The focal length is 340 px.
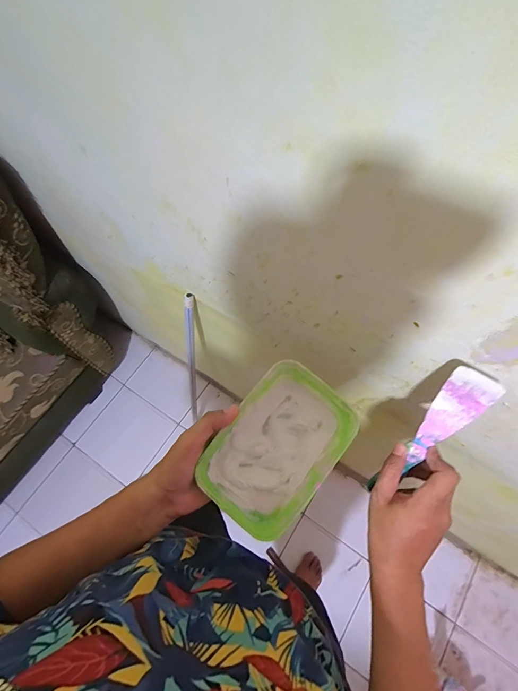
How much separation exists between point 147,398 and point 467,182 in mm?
1432

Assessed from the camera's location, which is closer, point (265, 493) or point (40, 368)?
point (265, 493)

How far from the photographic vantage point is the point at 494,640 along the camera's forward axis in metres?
1.119

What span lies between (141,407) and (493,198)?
57.60 inches

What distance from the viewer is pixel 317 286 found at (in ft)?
1.373

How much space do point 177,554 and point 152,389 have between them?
1.167 m

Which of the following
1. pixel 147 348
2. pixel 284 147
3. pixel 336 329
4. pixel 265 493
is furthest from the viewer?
pixel 147 348

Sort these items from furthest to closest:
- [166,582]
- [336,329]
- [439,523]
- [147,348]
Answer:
[147,348]
[336,329]
[439,523]
[166,582]

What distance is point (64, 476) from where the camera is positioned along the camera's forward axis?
4.456 ft

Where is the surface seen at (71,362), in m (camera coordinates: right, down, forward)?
(-0.599, 0.053, 1.101)

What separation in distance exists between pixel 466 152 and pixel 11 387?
1.219m

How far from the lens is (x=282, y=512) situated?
0.387m

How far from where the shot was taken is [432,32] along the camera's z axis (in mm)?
172

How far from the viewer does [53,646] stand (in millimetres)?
217

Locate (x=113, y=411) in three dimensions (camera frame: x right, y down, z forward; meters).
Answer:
(-0.603, 0.273, 1.426)

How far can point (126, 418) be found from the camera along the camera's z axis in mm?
1455

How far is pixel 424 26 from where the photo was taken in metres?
0.171

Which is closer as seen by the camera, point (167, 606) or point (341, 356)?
point (167, 606)

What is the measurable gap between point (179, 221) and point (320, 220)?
9.43 inches

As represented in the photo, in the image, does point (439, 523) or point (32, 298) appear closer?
point (439, 523)

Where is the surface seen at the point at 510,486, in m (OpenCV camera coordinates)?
(0.409, 0.230, 0.560)

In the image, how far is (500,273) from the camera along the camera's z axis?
0.256 meters

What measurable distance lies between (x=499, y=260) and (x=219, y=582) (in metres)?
0.382
